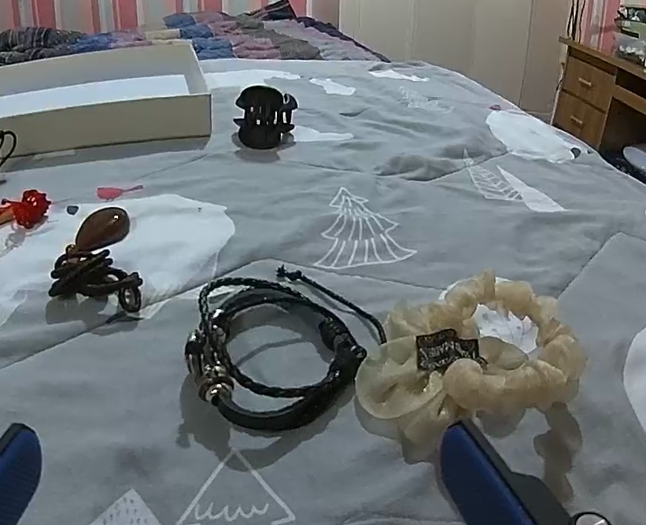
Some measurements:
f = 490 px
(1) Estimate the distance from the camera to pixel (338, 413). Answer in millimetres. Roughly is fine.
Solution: 159 millimetres.
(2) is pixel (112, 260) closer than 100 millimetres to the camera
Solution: No.
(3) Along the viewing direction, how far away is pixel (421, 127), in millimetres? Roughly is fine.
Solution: 407 millimetres.
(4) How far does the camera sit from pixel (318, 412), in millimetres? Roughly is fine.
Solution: 157 millimetres.
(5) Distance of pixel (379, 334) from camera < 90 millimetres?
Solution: No.
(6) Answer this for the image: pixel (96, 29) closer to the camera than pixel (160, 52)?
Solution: No.
